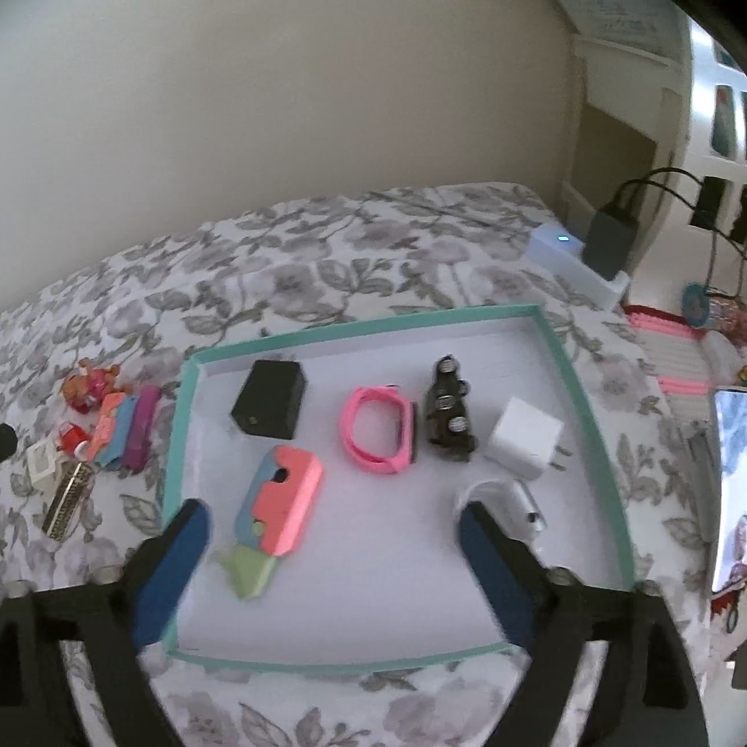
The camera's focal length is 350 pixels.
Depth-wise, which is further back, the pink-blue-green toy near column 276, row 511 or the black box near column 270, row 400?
The black box
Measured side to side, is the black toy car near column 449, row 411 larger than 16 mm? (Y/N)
Y
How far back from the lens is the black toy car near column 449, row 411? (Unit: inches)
8.2 in
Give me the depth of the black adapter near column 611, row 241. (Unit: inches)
8.5 in
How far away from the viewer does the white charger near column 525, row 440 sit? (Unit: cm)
19.3 cm
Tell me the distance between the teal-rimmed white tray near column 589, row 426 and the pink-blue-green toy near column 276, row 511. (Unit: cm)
21.5 cm
